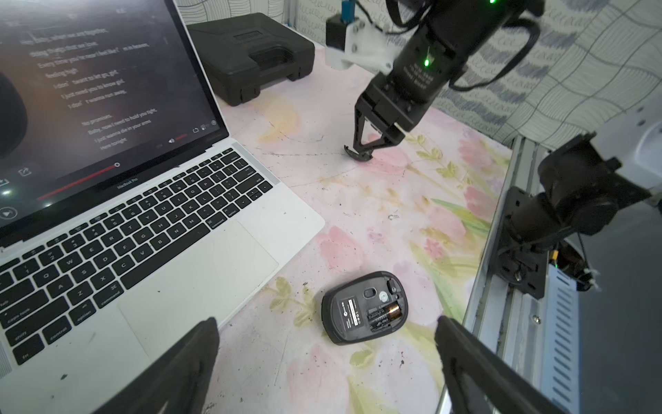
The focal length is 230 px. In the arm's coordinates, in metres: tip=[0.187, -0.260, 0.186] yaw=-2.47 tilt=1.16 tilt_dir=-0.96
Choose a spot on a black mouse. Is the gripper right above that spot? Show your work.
Black mouse: pixel (365, 308)
Spot straight below the gripper: (304, 375)
Gap right in the picture ≈ 0.061 m
Gap up in the picture ≈ 0.053 m
Picture right, in the arm's axes = (cos(yaw), sin(yaw)) = (cos(-2.47), sin(-2.47)) = (-0.783, -0.622)
Picture up, in the arm's axes = (-sin(yaw), cos(yaw)) = (0.622, -0.783)
Move = gap right × picture right + gap up × picture up = 0.061 × (-0.783, -0.622) + 0.053 × (0.622, -0.783) = (-0.015, -0.079) m
Goal = tip + move = (0.187, -0.260) + (-0.015, -0.079) = (0.172, -0.339) m
Length of the move = √((-0.015)² + (-0.079)²) = 0.080 m
Lined up (within 0.02 m)? 0.080 ≥ 0.02, so no
